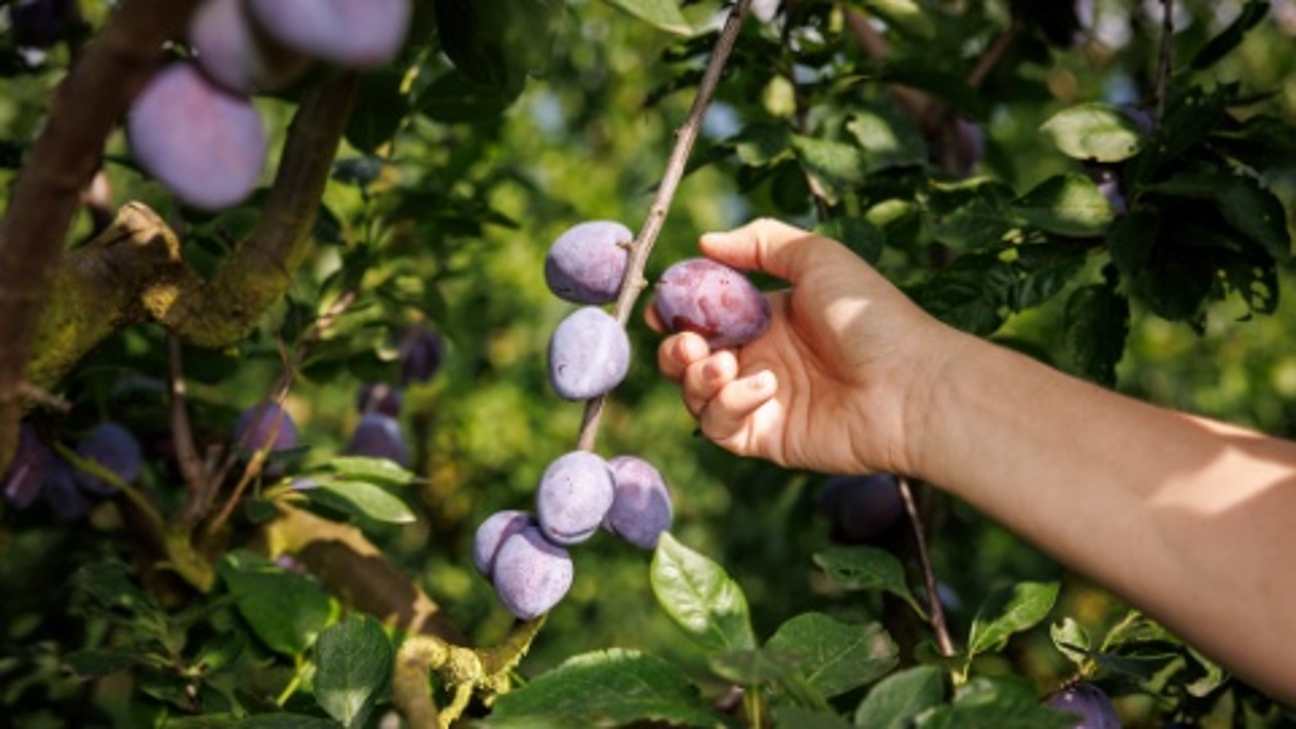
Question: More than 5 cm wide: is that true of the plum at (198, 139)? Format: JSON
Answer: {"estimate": false}

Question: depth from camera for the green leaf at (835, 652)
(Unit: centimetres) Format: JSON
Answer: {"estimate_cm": 73.9}

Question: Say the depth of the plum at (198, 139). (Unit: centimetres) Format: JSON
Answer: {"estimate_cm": 64.6}

